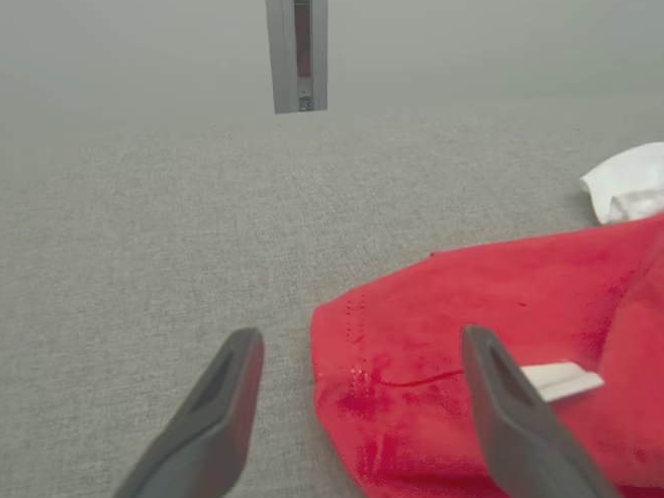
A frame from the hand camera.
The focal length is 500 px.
estimated 3D distance, the surface at (x=167, y=23) to the white label seen at (x=562, y=380)	552 mm
distance from camera to the white label seen at (x=562, y=380)	123 mm
Distance (the surface at (x=363, y=22), the surface at (x=632, y=402))	558 mm
